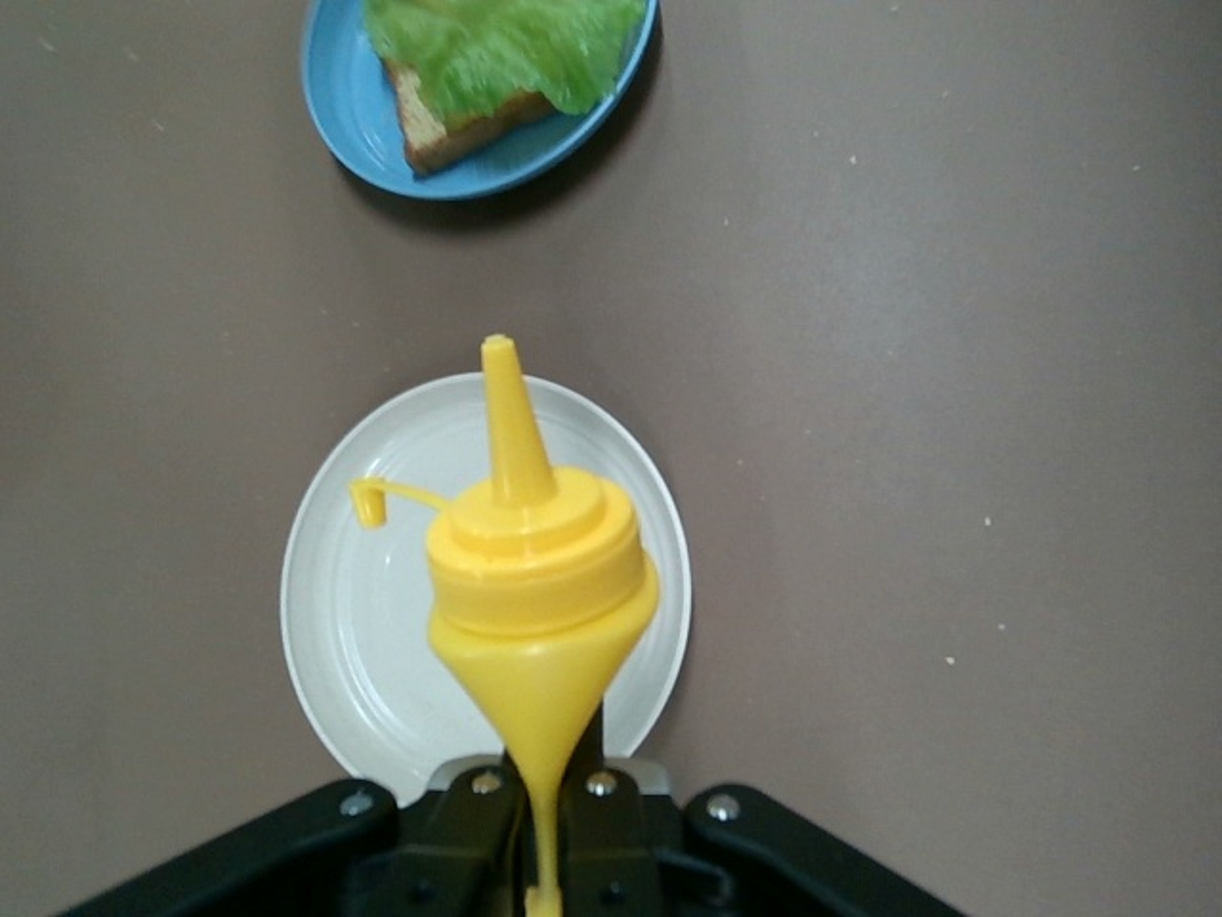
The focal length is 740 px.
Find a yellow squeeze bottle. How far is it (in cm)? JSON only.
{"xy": [541, 568], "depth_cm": 12.0}
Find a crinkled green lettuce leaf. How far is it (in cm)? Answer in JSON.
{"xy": [478, 52], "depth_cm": 36.5}
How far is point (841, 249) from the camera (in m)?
0.34
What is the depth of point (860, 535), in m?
0.31
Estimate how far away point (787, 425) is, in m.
0.33
